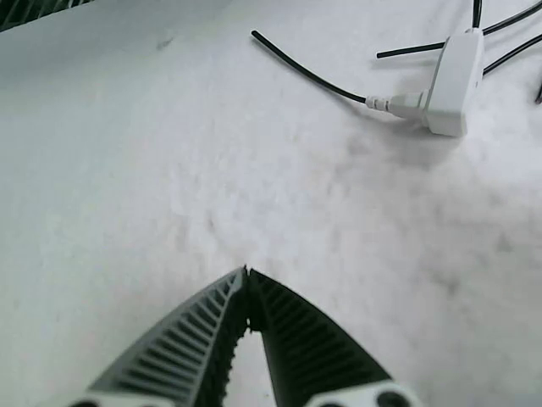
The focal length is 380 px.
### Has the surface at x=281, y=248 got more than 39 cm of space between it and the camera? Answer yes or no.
No.

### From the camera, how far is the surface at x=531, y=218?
18.7 cm.

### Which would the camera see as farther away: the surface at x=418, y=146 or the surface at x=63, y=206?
The surface at x=63, y=206.

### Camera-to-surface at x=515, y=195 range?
19.5 cm.

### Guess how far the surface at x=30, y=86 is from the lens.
38.8 cm.

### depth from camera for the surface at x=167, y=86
32.1 cm.

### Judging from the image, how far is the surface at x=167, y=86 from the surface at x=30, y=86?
17.2 cm.

